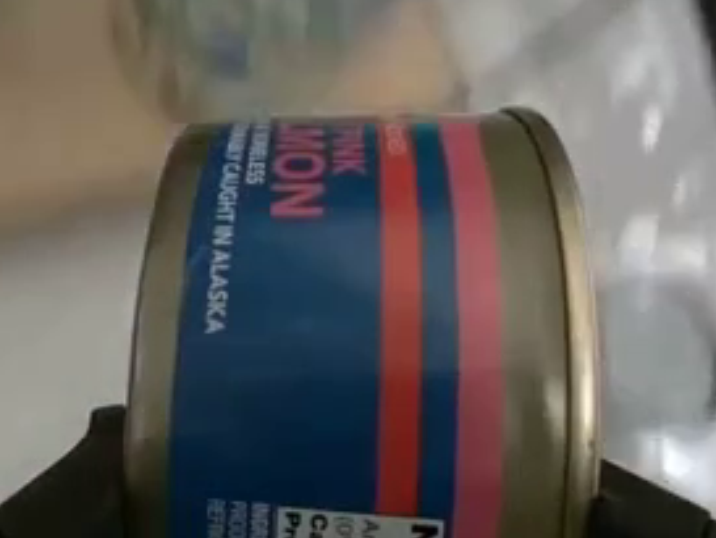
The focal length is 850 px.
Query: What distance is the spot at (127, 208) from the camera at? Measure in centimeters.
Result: About 32.9 cm
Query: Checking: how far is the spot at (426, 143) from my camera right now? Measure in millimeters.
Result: About 96 mm
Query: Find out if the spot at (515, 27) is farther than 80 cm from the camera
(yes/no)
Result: No
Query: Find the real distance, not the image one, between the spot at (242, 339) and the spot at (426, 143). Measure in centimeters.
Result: About 3.2 cm
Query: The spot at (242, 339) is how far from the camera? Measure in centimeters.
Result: About 8.0 cm
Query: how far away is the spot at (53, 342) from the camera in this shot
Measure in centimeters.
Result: About 29.9 cm
